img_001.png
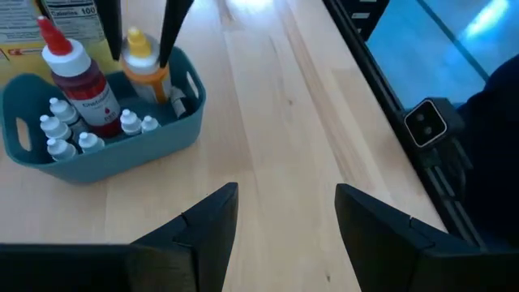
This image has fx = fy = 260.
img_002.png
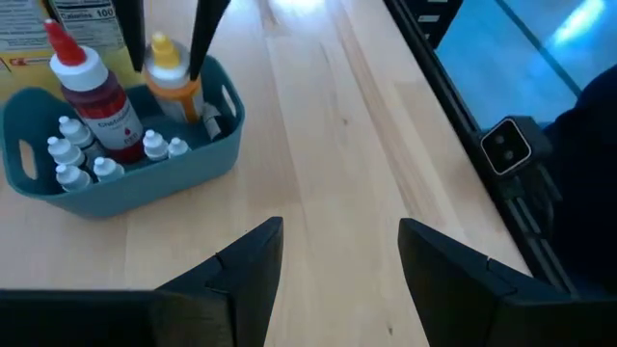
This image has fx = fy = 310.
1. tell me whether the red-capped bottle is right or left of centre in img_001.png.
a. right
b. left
b
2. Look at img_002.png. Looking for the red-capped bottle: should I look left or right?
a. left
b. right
a
